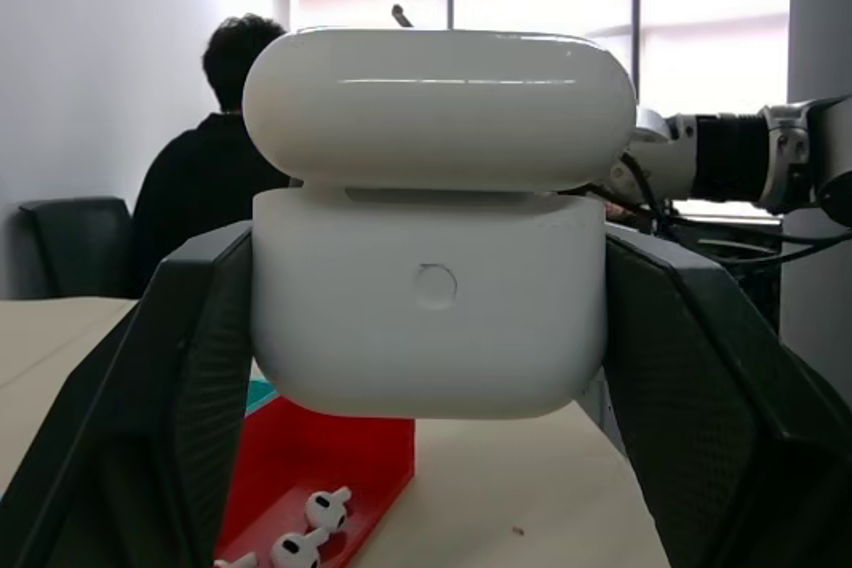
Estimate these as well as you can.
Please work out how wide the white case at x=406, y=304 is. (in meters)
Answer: The white case at x=406, y=304: about 0.031 meters.
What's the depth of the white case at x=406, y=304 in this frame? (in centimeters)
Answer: About 8.3 centimeters.
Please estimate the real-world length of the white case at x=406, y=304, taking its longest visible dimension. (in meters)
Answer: Somewhere around 0.049 meters.
